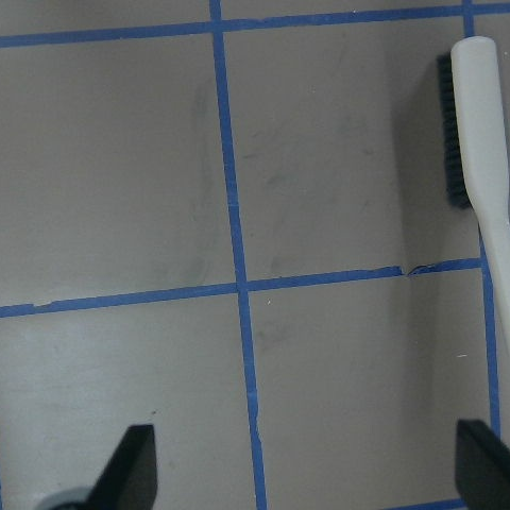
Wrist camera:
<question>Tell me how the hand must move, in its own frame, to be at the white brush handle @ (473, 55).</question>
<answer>0.165 m to the right / 0.205 m up / 0.280 m forward</answer>
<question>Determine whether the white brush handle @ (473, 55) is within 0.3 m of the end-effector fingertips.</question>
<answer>No</answer>
